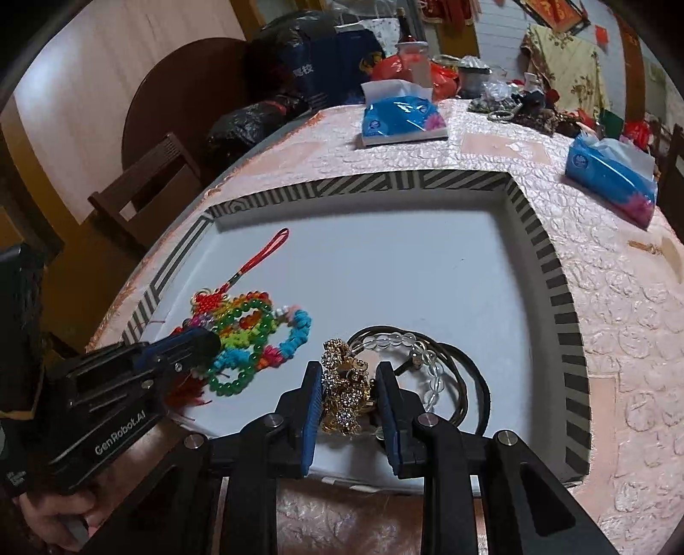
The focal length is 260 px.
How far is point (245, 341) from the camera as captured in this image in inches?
6.96

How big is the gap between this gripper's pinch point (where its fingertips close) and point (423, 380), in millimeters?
43

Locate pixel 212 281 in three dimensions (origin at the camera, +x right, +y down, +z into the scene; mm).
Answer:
(-131, -21, 239)

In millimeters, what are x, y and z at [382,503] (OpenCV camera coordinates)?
(19, 99, 101)

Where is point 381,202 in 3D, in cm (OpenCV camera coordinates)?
(3.5, -9.3, 23.1)

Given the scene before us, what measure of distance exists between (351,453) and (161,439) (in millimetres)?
150

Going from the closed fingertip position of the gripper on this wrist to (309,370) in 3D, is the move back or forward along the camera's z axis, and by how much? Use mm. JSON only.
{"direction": "back", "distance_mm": 19}

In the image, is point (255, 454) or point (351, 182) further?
point (351, 182)

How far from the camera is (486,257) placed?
172 millimetres

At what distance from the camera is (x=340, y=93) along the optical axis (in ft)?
1.955

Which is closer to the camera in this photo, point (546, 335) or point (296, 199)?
point (546, 335)

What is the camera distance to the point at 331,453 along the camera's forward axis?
12.3cm

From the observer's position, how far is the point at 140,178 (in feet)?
1.857

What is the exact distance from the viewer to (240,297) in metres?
0.201

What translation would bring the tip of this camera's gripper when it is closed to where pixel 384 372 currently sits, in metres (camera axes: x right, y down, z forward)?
(0.016, -0.007, -0.022)

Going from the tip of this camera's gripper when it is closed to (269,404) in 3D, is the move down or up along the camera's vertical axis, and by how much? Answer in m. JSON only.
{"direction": "down", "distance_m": 0.026}

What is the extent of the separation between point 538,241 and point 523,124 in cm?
43.5

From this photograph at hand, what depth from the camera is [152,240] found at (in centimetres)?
61.6

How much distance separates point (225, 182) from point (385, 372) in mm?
476

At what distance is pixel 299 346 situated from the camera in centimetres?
16.9

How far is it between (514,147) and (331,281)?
0.343 meters

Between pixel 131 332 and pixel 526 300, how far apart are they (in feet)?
1.058

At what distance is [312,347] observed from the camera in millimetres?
166

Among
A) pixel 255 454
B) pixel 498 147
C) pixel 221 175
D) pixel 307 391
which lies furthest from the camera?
pixel 221 175

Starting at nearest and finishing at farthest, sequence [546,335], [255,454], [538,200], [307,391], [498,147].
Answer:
[255,454] < [307,391] < [546,335] < [538,200] < [498,147]

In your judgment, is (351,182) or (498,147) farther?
(498,147)

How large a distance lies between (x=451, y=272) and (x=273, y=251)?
15.8cm
